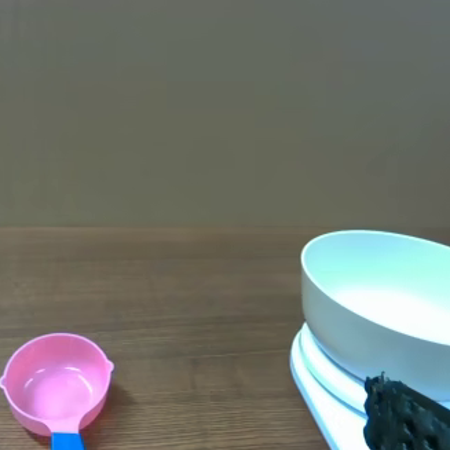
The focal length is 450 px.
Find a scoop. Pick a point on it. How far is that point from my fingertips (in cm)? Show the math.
Where the fingertips would meet: pixel (163, 400), depth ≈ 9.5 cm
Scoop: pixel (54, 380), depth ≈ 34.4 cm
Forward = object depth - fingertip depth = 34.4 - 9.5 = 24.9 cm
Right of the fingertips ≈ -8.6 cm
Down from the fingertips ≈ 7.3 cm
Total distance = sqrt(forward^2 + right^2 + down^2) = sqrt(24.9^2 + (-8.6)^2 + 7.3^2) = 27.3 cm
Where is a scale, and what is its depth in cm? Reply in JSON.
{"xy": [329, 387], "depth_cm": 32.3}
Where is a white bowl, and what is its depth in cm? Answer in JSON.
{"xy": [421, 315], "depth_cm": 38.4}
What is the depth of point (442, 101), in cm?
60.4
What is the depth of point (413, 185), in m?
0.66
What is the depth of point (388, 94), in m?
0.59
